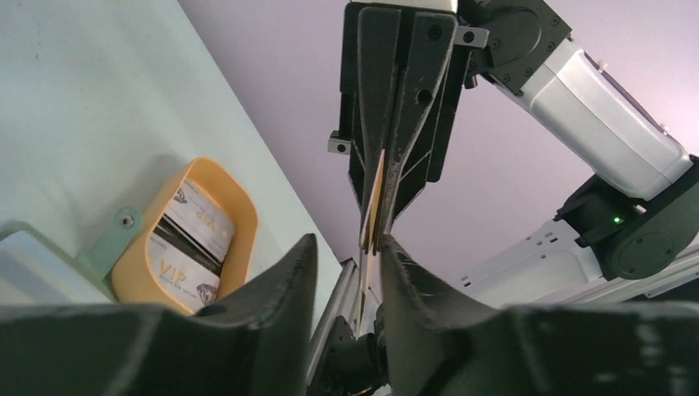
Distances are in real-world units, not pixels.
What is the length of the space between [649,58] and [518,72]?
0.456 meters

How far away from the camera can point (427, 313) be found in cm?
6.8

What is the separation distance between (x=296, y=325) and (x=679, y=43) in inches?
28.93

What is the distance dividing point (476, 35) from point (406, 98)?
2.24 inches

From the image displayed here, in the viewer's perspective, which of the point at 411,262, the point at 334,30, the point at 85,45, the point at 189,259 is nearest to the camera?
the point at 411,262

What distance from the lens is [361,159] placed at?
8.53 inches

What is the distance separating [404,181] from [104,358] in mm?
194

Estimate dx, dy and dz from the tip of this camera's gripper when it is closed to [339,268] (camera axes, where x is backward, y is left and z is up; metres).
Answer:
(-0.532, 0.021, -0.115)

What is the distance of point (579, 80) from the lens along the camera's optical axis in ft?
0.911

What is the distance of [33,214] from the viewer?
9.35 inches

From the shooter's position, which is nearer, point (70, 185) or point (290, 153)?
point (70, 185)

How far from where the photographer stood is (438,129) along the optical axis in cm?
21.9

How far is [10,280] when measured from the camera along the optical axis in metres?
0.197

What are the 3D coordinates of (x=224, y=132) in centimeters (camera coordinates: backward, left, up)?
(-54.4, 19.5, 10.3)

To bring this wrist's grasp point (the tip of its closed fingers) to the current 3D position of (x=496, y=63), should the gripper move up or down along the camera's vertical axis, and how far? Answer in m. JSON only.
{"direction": "up", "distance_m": 0.117}

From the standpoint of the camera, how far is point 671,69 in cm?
54.6

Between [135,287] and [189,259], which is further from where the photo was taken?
[189,259]

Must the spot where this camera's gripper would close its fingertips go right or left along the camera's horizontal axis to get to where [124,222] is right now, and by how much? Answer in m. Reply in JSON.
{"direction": "left", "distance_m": 0.170}

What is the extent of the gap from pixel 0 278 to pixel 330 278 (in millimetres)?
464

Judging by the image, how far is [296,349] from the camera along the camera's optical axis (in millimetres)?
80

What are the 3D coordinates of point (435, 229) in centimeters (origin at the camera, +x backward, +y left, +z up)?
(-72.5, -17.3, -6.3)

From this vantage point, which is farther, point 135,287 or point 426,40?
point 135,287

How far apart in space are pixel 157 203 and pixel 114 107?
13.5cm

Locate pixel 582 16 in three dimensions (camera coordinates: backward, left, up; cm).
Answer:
(-54.9, -36.2, 28.6)

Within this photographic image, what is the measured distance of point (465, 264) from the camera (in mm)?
732

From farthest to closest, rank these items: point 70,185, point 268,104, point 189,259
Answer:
point 268,104 → point 189,259 → point 70,185

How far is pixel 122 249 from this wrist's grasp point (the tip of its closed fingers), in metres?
0.202
